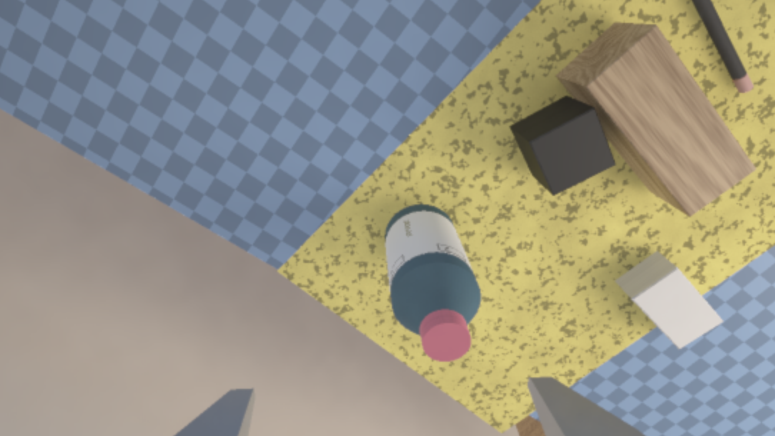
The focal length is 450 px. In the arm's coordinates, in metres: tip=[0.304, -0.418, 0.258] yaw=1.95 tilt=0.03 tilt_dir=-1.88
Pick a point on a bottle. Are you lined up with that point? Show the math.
Bottle: at (431, 280)
Where the gripper would land: (374, 161)
Error right in the image ≈ 0.034 m
Error up in the image ≈ -0.046 m
Image right, in the arm's axes = (cos(yaw), sin(yaw)) = (cos(1.95), sin(1.95)) = (-0.370, 0.929)
Image up, in the arm's axes = (-sin(yaw), cos(yaw)) = (-0.929, -0.370)
Move = error right * image right + error up * image up = 0.034 * (-0.370, 0.929) + (-0.046) * (-0.929, -0.370) = (0.030, 0.049) m
Target = tip + move = (0.304, -0.418) + (0.030, 0.049) = (0.334, -0.369) m
Distance to move = sqrt(0.030^2 + 0.049^2) = 0.057 m
Lined up (within 0.02 m)? 0.057 >= 0.02, so no
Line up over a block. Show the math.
Block: at (564, 145)
Where the gripper would land: (374, 161)
Error right in the image ≈ 0.134 m
Error up in the image ≈ 0.026 m
Image right, in the arm's axes = (cos(yaw), sin(yaw)) = (cos(1.95), sin(1.95)) = (-0.370, 0.929)
Image up, in the arm's axes = (-sin(yaw), cos(yaw)) = (-0.929, -0.370)
Move = error right * image right + error up * image up = 0.134 * (-0.370, 0.929) + 0.026 * (-0.929, -0.370) = (-0.074, 0.115) m
Target = tip + move = (0.304, -0.418) + (-0.074, 0.115) = (0.230, -0.303) m
Distance to move = sqrt((-0.074)^2 + 0.115^2) = 0.137 m
Lined up before the move (within 0.02 m)? 0.137 >= 0.02, so no
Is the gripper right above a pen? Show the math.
Pen: at (711, 19)
Where the gripper would land: (374, 161)
Error right in the image ≈ 0.243 m
Error up in the image ≈ 0.105 m
Image right, in the arm's axes = (cos(yaw), sin(yaw)) = (cos(1.95), sin(1.95)) = (-0.370, 0.929)
Image up, in the arm's axes = (-sin(yaw), cos(yaw)) = (-0.929, -0.370)
Move = error right * image right + error up * image up = 0.243 * (-0.370, 0.929) + 0.105 * (-0.929, -0.370) = (-0.187, 0.187) m
Target = tip + move = (0.304, -0.418) + (-0.187, 0.187) = (0.117, -0.231) m
Distance to move = sqrt((-0.187)^2 + 0.187^2) = 0.264 m
Lined up (within 0.02 m)? 0.264 >= 0.02, so no
